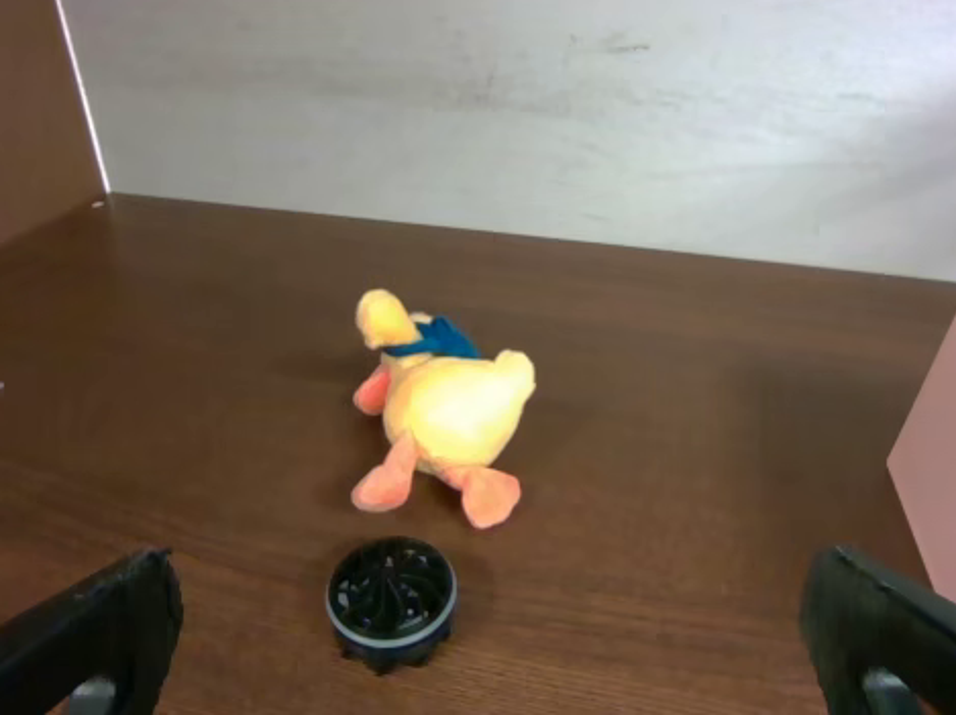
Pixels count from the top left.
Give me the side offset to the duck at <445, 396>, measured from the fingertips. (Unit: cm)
left by 2.4 cm

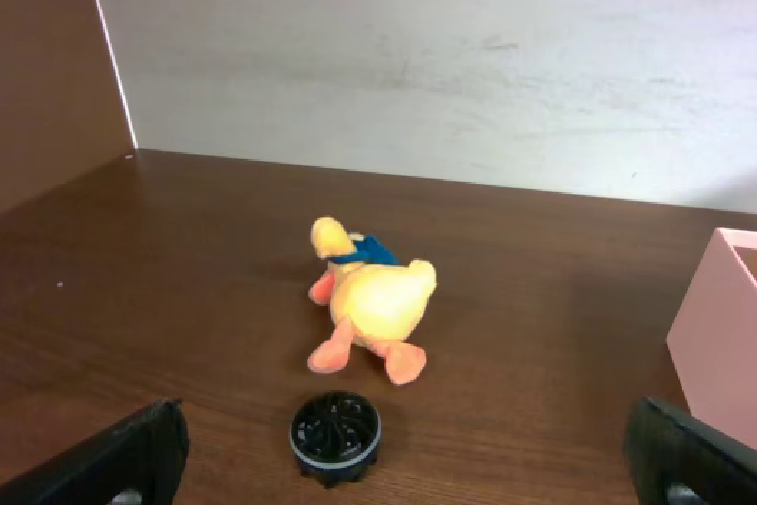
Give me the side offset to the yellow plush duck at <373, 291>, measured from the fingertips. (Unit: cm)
left by 2.4 cm

